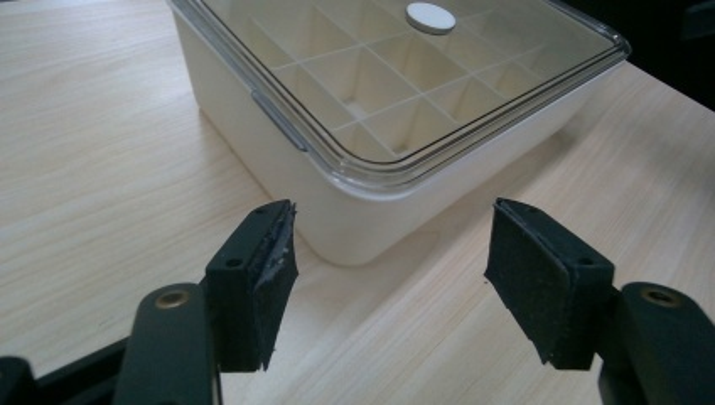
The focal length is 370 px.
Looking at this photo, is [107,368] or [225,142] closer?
[107,368]

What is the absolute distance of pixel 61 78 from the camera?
0.256 m

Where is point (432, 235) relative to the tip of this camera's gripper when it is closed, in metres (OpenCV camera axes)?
(0.039, 0.014, 0.127)

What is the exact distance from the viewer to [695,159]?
0.362 meters

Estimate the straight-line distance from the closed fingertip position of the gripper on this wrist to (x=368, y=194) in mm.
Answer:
36

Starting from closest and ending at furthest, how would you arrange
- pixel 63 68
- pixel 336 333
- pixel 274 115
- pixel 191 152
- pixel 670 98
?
pixel 274 115
pixel 336 333
pixel 191 152
pixel 63 68
pixel 670 98

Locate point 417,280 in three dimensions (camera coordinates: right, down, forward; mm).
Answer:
(35, 47, 218)

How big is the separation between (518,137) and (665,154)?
239mm

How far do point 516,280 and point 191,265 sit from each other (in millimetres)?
168

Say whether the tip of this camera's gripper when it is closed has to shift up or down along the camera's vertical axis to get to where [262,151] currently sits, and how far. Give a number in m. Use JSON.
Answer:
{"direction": "up", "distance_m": 0.036}

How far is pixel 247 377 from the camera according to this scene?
17.1 cm

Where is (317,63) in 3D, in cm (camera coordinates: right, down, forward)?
(-2.7, -9.6, 25.0)

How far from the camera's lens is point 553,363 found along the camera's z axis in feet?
0.244

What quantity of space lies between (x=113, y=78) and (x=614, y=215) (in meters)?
0.397

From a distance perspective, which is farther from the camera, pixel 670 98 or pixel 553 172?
pixel 670 98

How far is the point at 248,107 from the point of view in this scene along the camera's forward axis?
0.186 m

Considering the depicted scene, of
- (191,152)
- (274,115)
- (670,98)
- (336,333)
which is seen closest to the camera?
(274,115)

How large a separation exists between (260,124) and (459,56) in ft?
0.758

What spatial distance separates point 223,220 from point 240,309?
15.7cm

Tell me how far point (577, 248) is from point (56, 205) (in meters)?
0.247

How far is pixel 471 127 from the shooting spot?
179mm

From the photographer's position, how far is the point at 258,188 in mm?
234

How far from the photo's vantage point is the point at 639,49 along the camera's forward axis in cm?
50.9

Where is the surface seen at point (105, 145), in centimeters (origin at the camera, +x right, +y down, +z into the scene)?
(-16.0, -3.6, 23.0)

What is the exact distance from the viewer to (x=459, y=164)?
17.8cm

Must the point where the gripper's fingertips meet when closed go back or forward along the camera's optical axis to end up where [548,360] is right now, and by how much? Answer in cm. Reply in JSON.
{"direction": "back", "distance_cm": 3.8}

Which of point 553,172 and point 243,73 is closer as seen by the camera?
point 243,73
